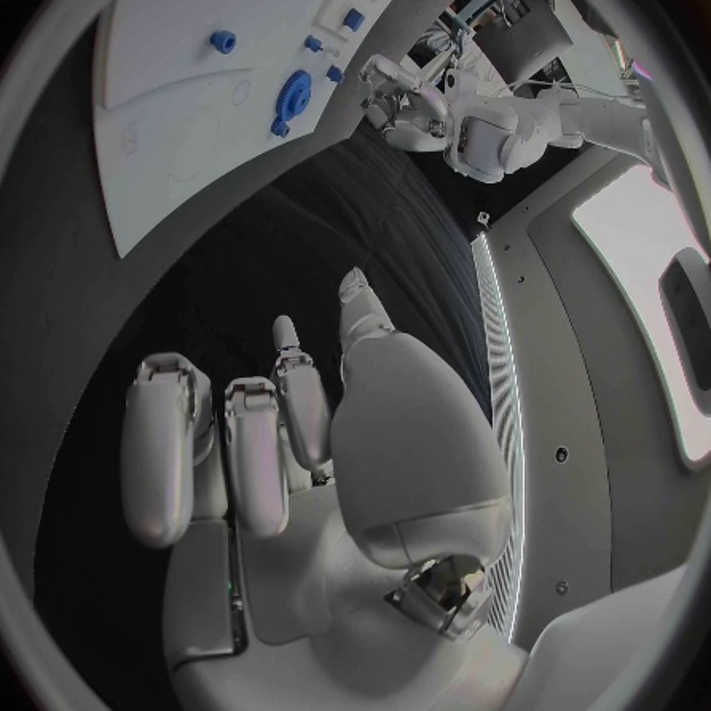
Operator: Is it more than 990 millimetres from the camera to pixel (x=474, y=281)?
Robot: Yes
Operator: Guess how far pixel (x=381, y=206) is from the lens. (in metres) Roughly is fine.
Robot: 1.20
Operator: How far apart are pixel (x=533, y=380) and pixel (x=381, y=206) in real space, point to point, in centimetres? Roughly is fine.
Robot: 147
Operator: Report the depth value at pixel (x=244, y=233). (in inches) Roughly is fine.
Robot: 22
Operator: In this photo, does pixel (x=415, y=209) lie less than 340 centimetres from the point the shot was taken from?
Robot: Yes
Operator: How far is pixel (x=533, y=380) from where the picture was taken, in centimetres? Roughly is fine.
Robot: 130
